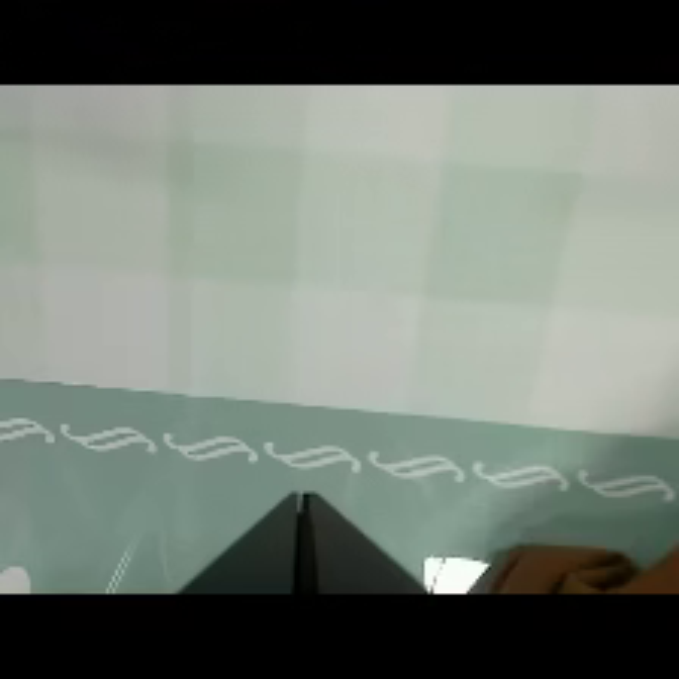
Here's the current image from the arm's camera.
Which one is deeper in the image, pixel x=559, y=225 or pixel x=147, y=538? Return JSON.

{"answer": "pixel x=147, y=538"}

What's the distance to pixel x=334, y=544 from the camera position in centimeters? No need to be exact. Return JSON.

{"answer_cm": 16}

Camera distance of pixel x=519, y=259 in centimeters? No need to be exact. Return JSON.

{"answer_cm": 22}

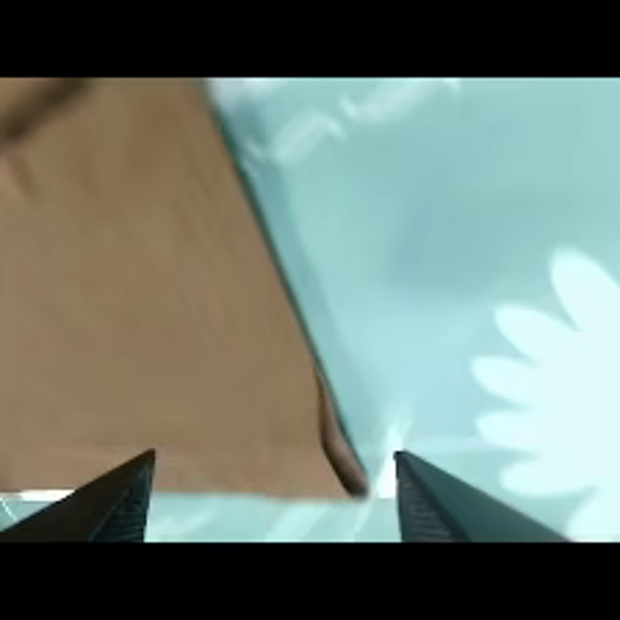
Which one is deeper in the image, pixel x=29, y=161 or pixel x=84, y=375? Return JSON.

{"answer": "pixel x=84, y=375"}

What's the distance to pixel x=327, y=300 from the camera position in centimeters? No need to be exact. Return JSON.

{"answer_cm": 22}

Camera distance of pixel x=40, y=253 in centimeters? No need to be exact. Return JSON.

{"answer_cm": 30}

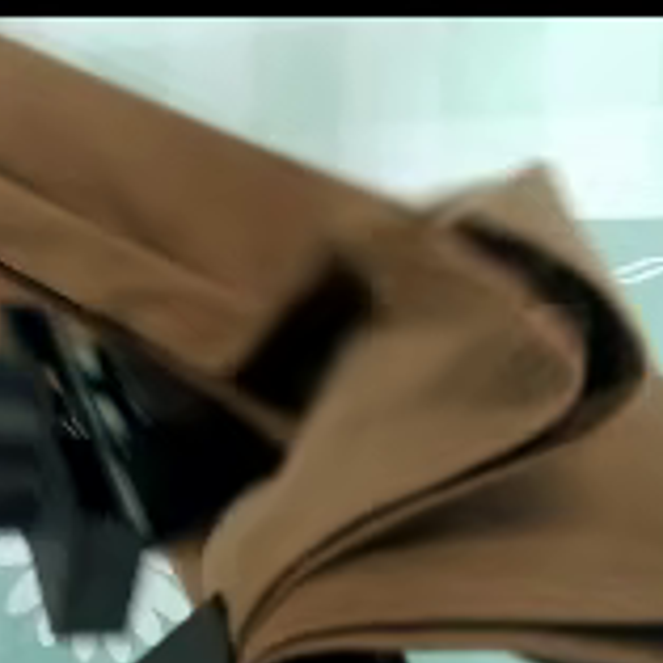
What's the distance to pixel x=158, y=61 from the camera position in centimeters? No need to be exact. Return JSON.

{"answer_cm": 43}

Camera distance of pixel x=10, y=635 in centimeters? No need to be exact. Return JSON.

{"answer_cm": 44}

